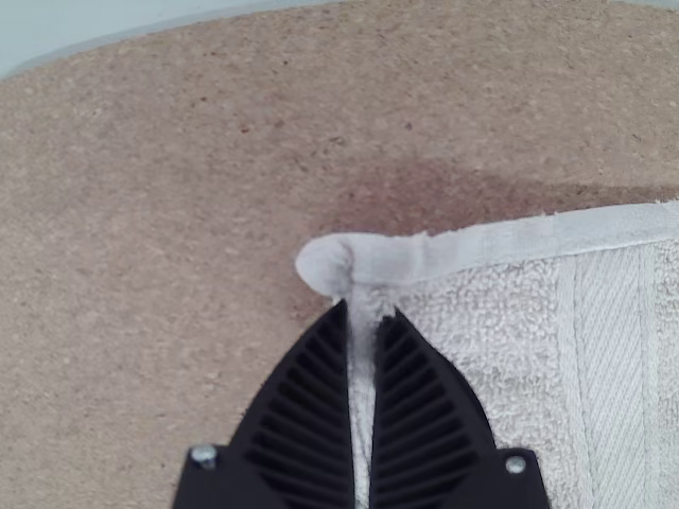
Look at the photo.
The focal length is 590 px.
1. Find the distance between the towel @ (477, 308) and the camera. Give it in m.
About 0.126 metres
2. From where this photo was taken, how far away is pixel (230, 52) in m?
About 0.118 metres
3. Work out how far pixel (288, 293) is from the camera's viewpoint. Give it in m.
About 0.123 metres
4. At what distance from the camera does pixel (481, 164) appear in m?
About 0.123 metres
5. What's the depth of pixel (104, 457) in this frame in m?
About 0.124 metres
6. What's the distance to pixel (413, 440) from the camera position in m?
About 0.107 metres
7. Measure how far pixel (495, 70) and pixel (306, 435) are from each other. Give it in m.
About 0.087 metres
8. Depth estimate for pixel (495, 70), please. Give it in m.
About 0.121 metres
